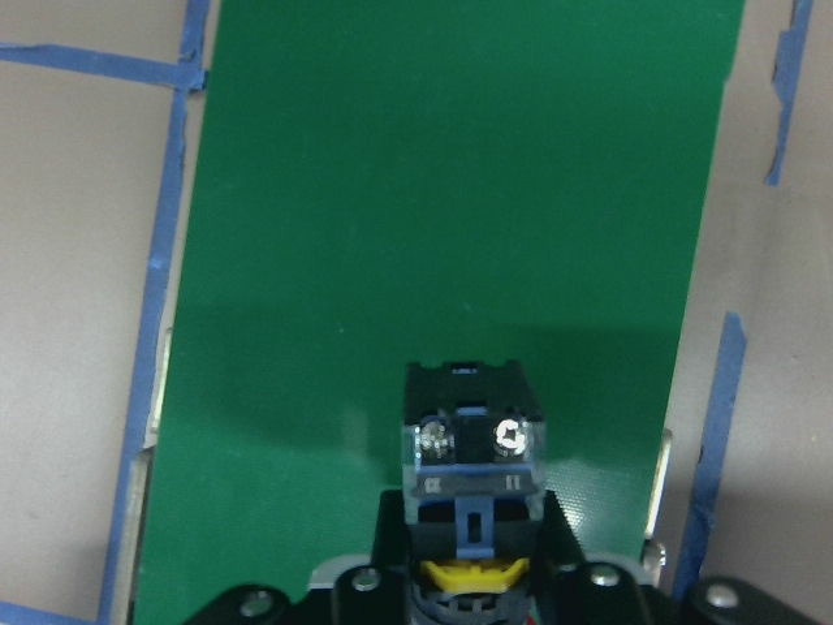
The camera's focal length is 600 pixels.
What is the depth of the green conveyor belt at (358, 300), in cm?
19.0
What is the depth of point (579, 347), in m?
0.188
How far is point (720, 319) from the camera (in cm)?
25.5
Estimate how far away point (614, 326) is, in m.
0.187
